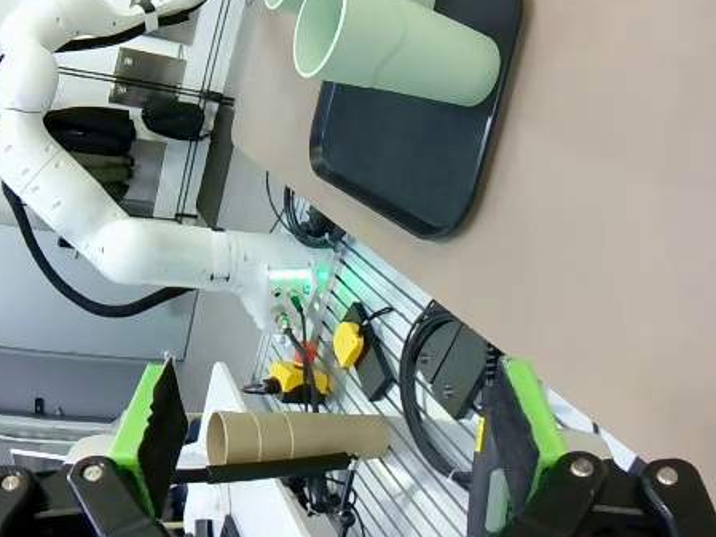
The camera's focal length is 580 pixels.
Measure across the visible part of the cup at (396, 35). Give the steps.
True span ≈ 17.0 cm
Edges: (298, 18), (498, 54)
Apparent span = √((498 − 298)² + (54 − 18)²) = 203 px
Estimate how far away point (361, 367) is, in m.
0.843
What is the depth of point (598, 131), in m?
0.370
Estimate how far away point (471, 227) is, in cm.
48.2
